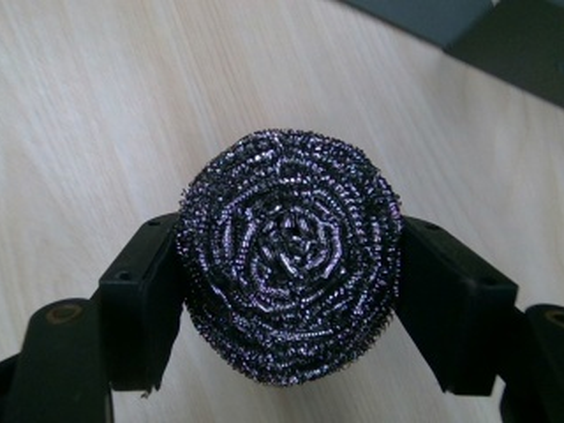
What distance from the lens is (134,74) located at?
0.460ft

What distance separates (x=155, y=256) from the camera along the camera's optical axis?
0.075 meters

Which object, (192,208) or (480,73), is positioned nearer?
(192,208)

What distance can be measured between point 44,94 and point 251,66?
79 millimetres

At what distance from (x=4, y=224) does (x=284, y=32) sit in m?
0.128

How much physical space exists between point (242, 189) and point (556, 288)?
13.7 cm

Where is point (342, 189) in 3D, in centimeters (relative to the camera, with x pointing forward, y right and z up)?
(7.7, 1.2, 0.4)

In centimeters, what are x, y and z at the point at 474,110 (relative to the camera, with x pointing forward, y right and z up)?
(15.1, 7.3, 3.8)

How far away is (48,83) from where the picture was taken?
137 millimetres

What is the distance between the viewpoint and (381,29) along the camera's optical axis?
148 mm

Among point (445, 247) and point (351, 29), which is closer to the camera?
point (445, 247)

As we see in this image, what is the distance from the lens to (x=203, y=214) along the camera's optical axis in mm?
76

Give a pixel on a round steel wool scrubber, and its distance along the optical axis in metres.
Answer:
(289,254), 0.074 metres

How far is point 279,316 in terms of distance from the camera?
7.4cm

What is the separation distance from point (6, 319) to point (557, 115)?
0.727 ft

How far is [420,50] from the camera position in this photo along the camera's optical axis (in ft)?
0.491

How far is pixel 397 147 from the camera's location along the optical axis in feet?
0.485
